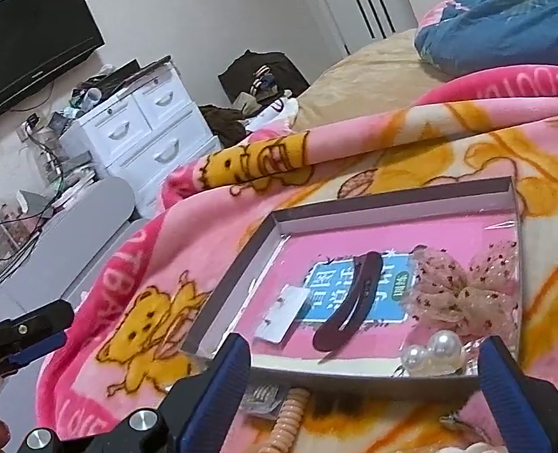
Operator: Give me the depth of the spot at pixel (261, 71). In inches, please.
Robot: 87.8 inches
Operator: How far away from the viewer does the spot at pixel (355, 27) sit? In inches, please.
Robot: 122.2 inches
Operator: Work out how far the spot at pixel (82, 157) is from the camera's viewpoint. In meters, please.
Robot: 1.382 meters
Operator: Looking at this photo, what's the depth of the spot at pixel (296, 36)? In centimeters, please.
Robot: 295.1 centimeters
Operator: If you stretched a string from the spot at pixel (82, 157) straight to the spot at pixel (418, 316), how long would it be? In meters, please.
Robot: 1.455 meters
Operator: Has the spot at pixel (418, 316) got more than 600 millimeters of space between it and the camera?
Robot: No
